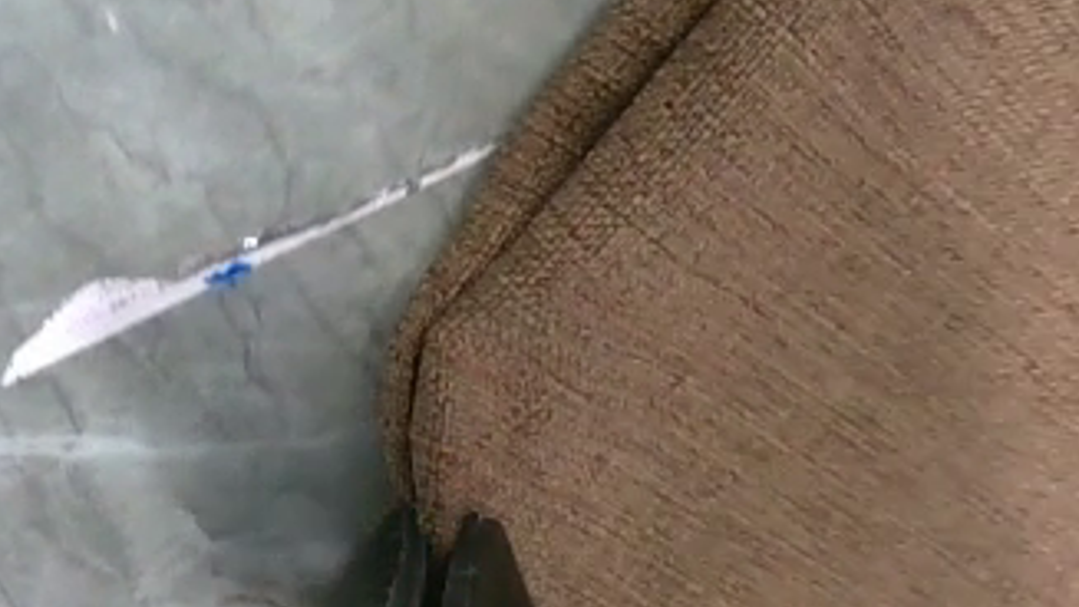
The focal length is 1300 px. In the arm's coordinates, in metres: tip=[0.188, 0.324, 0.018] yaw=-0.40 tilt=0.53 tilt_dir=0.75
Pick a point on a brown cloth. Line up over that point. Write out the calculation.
Brown cloth: at (965, 348)
Spot straight below the gripper: (434, 533)
Error right in the picture ≈ 0.065 m
Error up in the picture ≈ 0.019 m
Picture right, in the arm's axes = (cos(yaw), sin(yaw)) = (cos(-0.40), sin(-0.40)) = (0.921, -0.389)
Picture up, in the arm's axes = (-sin(yaw), cos(yaw)) = (0.389, 0.921)
Move = error right * picture right + error up * picture up = 0.065 * (0.921, -0.389) + 0.019 * (0.389, 0.921) = (0.067, -0.008) m
Goal = tip + move = (0.188, 0.324) + (0.067, -0.008) = (0.255, 0.316) m
Distance to move = sqrt(0.067^2 + (-0.008)^2) = 0.067 m
Lined up already (within 0.02 m)? 0.067 >= 0.02, so no
